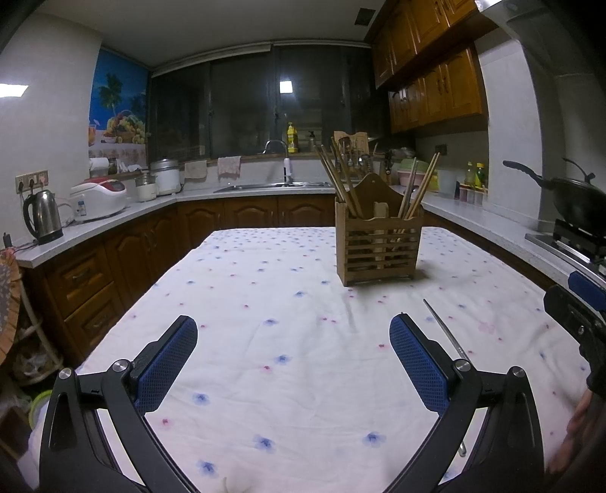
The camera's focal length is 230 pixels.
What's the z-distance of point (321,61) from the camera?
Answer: That's 1.679m.
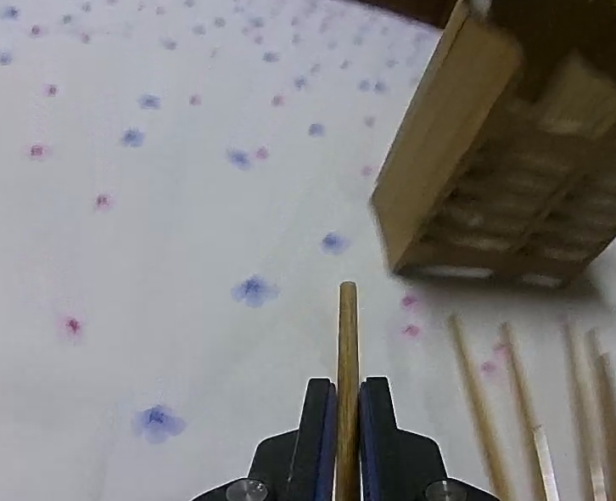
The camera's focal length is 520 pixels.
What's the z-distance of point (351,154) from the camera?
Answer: That's 0.342m.
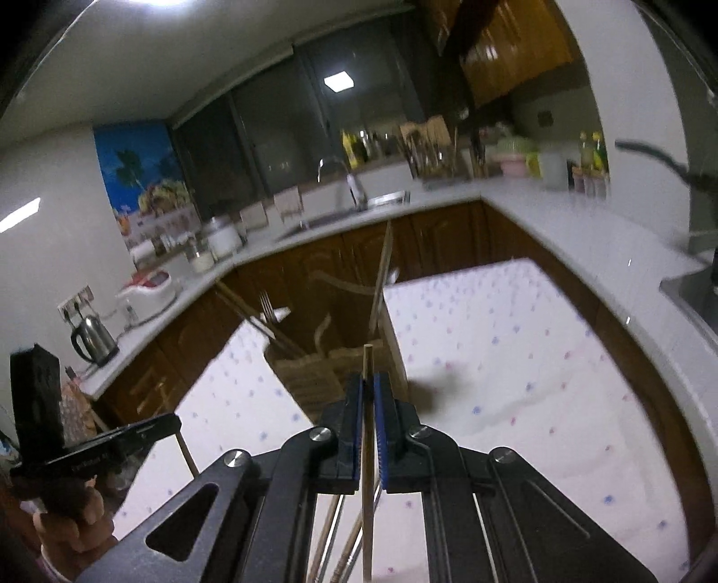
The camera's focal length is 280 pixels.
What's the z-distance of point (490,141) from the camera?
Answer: That's 1.366m.
